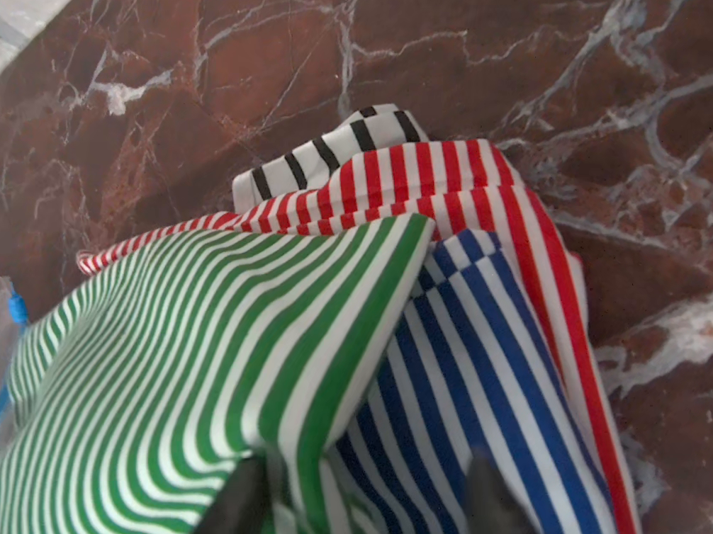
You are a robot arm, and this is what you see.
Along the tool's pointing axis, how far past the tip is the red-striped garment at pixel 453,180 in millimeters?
91mm more.
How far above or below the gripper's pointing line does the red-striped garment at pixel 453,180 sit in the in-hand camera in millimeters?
You need 20mm up.
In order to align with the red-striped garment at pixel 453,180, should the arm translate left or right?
Right, no doubt.
